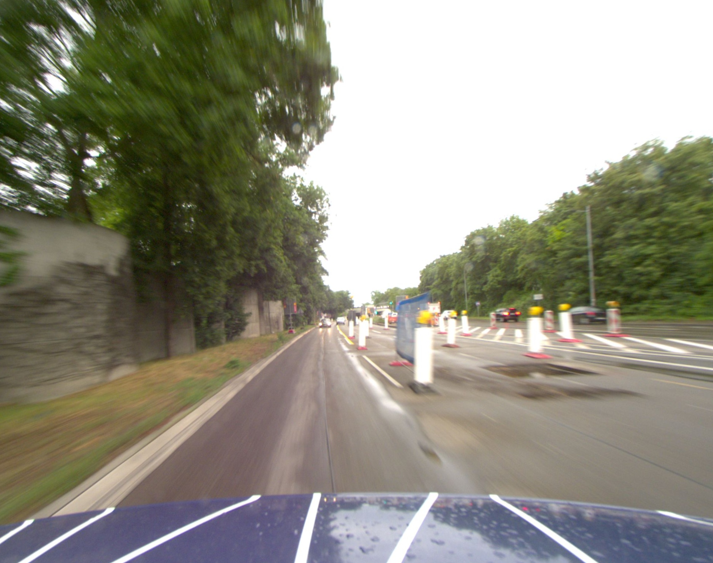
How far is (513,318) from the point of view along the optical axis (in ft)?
136

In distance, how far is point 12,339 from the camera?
6.69m

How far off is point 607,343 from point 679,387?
832 cm

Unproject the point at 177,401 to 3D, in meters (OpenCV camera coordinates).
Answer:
(-3.35, 2.22, 5.84)

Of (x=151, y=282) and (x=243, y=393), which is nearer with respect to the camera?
(x=243, y=393)

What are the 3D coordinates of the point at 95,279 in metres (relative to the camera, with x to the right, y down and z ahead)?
(-6.92, -0.05, 8.39)

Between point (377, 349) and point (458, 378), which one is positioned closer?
point (458, 378)

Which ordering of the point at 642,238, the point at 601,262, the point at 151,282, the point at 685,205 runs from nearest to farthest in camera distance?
the point at 151,282 → the point at 685,205 → the point at 642,238 → the point at 601,262

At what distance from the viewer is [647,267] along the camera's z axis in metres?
29.1

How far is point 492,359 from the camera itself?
11.9 m

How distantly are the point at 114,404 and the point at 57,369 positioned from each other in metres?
2.66

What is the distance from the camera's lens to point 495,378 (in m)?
9.70

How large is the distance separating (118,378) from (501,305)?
55.2 metres

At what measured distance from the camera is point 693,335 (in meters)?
16.7

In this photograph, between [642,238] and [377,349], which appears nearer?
[377,349]

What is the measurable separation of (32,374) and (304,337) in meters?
21.5

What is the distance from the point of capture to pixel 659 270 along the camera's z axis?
28435mm

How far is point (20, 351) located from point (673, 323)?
112 ft

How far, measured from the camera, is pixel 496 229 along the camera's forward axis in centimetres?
6368

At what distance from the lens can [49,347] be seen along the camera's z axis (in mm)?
7146

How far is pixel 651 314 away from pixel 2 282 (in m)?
36.8

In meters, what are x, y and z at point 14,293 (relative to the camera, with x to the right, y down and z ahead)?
(-7.66, 0.24, 6.85)

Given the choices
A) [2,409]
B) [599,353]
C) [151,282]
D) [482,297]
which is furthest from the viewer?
[482,297]
